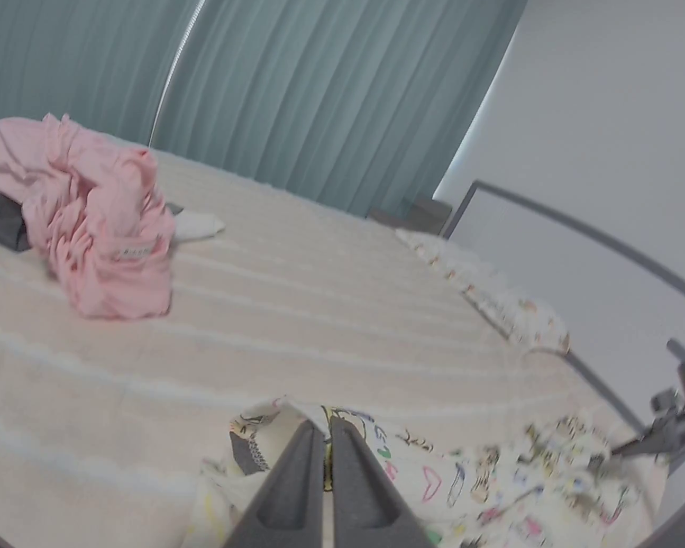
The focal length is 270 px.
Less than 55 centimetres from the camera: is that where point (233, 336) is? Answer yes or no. Yes
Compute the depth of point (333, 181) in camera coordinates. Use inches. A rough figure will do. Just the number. 60
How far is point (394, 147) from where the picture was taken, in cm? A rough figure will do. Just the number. 153
